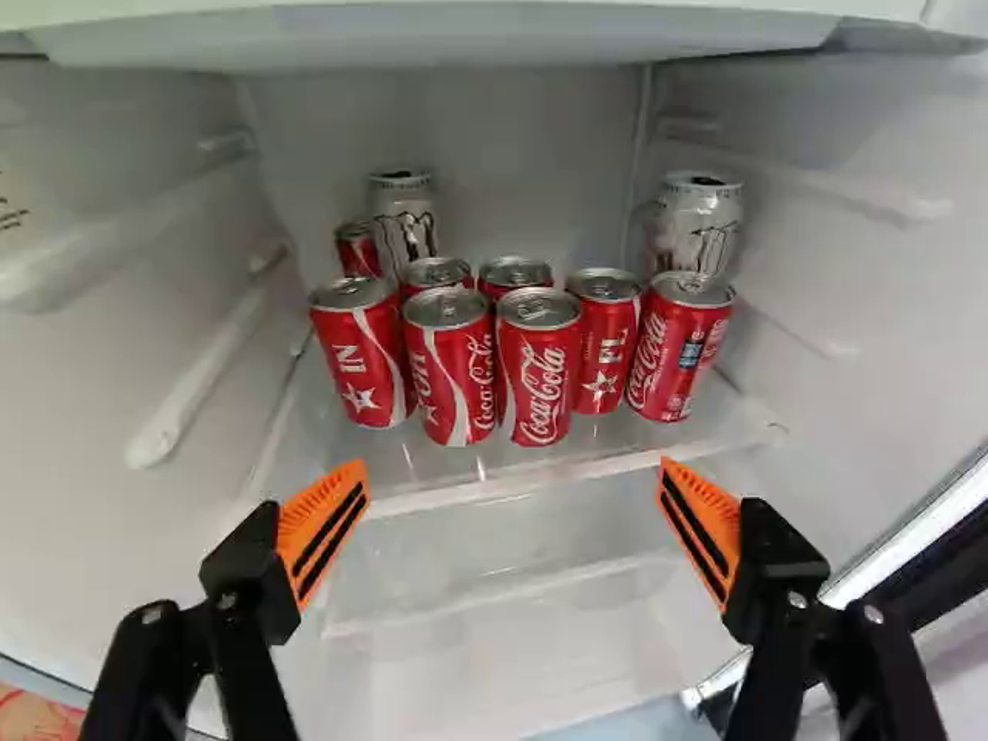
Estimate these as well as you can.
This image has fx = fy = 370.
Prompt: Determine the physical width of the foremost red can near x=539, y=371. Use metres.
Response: 0.048 m

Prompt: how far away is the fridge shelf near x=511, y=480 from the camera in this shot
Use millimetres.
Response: 253 mm

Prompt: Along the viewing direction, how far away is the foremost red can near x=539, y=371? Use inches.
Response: 8.9 in

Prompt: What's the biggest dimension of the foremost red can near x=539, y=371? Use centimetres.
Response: 11.2 cm

